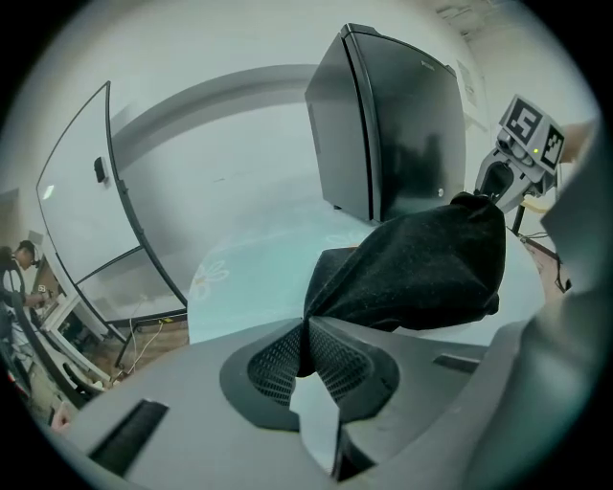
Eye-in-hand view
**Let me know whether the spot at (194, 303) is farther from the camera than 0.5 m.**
no

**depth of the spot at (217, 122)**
0.552 m

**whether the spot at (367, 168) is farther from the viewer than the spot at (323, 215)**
no

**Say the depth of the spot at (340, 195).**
0.456 m

